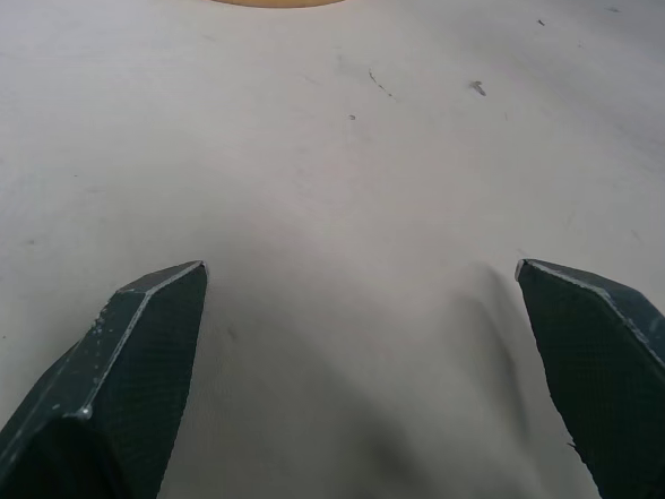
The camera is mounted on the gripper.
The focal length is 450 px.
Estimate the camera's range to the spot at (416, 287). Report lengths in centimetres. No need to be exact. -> 11
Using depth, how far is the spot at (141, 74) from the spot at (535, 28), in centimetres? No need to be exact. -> 17
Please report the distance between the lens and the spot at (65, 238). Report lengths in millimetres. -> 109
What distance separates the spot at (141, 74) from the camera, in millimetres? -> 147
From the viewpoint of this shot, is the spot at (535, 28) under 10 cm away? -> no
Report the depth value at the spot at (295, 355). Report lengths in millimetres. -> 100
